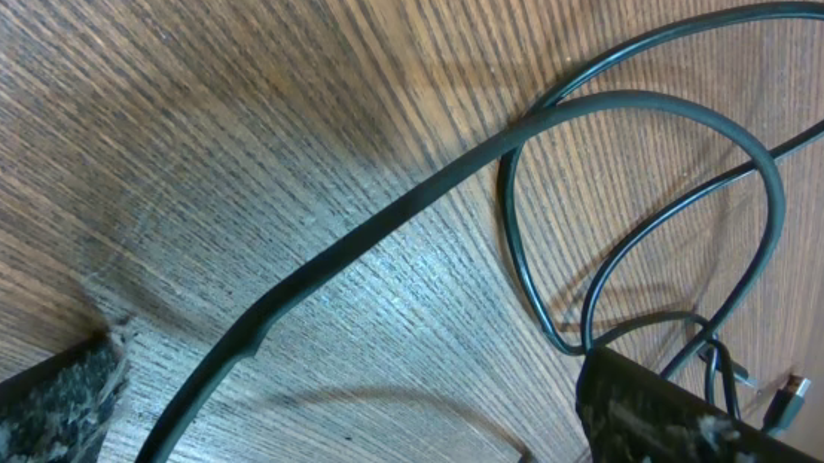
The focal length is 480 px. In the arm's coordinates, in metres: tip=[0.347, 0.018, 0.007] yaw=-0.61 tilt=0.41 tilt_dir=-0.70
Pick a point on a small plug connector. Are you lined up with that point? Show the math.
Small plug connector: pixel (784, 410)
Going straight down, the gripper lands at: (312, 300)
Gap right in the picture ≈ 0.326 m
Gap up in the picture ≈ -0.201 m
Picture right, in the arm's axes = (cos(yaw), sin(yaw)) = (cos(-0.61), sin(-0.61)) = (0.820, -0.573)
Picture up, in the arm's axes = (-sin(yaw), cos(yaw)) = (0.573, 0.820)
Move = gap right * picture right + gap up * picture up = 0.326 * (0.820, -0.573) + (-0.201) * (0.573, 0.820) = (0.152, -0.352) m
Goal = tip + move = (0.347, 0.018) + (0.152, -0.352) = (0.499, -0.334) m
Distance to move = sqrt(0.152^2 + (-0.352)^2) = 0.383 m
Lined up (within 0.02 m)? 0.383 >= 0.02, so no
